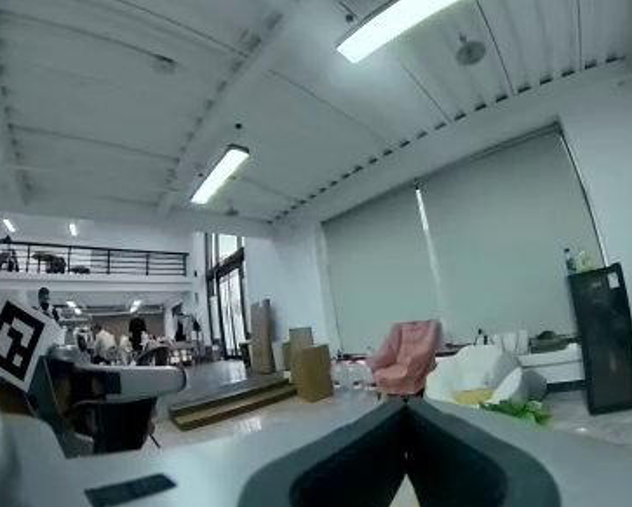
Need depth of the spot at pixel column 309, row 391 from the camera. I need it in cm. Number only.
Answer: 325.0
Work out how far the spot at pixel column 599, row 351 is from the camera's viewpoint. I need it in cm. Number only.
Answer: 98.8
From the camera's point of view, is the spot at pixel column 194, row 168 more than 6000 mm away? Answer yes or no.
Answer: No
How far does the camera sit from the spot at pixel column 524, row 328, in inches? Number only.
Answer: 74.0
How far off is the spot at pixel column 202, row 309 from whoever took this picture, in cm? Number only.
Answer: 750.2
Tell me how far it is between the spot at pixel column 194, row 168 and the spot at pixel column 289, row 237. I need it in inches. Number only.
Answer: 78.6
